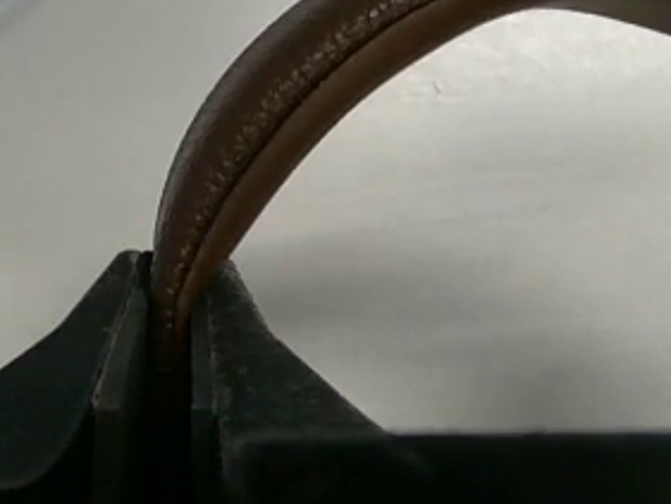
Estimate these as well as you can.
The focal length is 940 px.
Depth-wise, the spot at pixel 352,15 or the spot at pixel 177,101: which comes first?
spot at pixel 352,15

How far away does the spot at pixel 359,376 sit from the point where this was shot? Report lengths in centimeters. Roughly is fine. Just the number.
30

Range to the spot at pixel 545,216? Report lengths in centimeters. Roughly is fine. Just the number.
31

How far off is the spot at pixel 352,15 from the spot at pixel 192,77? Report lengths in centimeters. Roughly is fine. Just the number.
19

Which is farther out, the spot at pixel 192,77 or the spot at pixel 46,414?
spot at pixel 192,77

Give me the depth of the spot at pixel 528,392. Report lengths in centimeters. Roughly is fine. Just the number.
31

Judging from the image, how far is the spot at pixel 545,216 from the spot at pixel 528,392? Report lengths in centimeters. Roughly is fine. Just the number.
6

